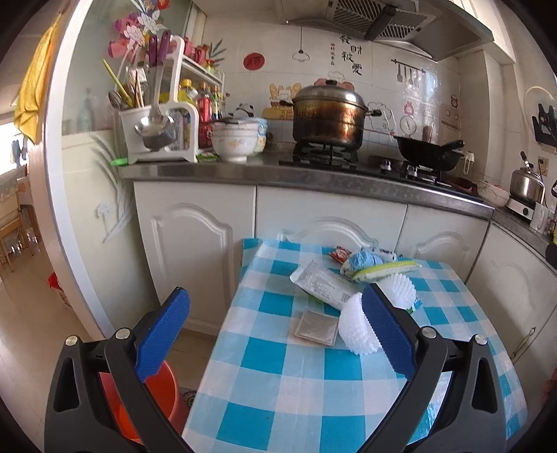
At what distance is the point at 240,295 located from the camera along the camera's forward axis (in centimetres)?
37.1

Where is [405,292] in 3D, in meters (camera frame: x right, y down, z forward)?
(0.223, 0.112, 0.306)

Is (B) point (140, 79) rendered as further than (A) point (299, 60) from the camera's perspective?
No

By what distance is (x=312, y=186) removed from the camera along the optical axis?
509mm

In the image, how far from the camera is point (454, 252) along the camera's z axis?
533 millimetres

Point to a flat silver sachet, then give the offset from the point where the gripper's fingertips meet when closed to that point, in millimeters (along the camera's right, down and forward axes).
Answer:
(316,328), offset (65, 125, 177)

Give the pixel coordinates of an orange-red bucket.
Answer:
(157, 394)

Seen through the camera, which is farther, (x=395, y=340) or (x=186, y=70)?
(x=186, y=70)

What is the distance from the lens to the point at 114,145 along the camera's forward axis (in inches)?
20.01

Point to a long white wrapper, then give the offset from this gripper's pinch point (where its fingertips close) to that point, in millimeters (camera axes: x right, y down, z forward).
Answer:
(322, 284), offset (85, 67, 236)

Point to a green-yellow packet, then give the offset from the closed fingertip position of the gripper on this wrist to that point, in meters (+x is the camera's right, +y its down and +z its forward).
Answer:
(383, 270), offset (0.196, 0.043, 0.216)

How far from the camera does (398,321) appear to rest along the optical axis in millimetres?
72

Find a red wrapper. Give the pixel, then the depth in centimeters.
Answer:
(339, 254), 50.3 centimeters

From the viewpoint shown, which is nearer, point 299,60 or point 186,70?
point 186,70

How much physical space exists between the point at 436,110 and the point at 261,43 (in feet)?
3.19

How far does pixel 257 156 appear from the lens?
2.088 feet

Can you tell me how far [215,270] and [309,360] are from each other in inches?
18.02

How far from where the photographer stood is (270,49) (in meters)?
0.77

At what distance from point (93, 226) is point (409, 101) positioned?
1.44 m

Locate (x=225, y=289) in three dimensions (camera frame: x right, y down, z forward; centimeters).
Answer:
(-16.5, 20.3, 67.1)

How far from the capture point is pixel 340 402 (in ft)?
0.63

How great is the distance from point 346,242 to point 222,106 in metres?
0.86

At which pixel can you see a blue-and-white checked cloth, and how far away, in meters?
[296,394], 0.205 meters
